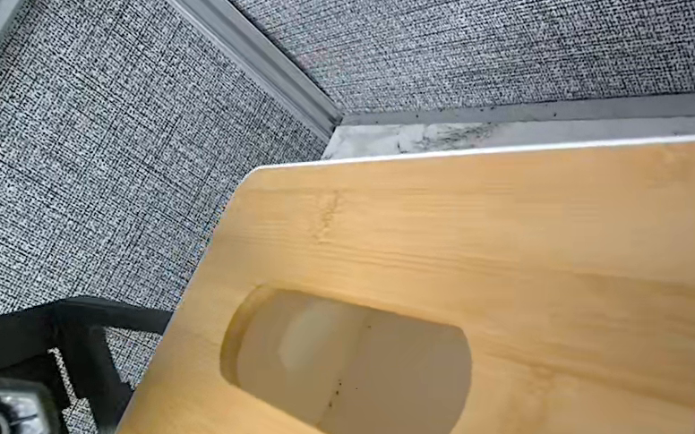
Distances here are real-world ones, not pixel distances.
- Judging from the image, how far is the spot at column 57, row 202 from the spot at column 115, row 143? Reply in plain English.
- About 9.4 cm, straight-line.
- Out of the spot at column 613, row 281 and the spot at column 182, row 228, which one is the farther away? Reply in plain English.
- Probably the spot at column 182, row 228.
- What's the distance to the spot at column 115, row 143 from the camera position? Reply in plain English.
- 76.4 cm, roughly.
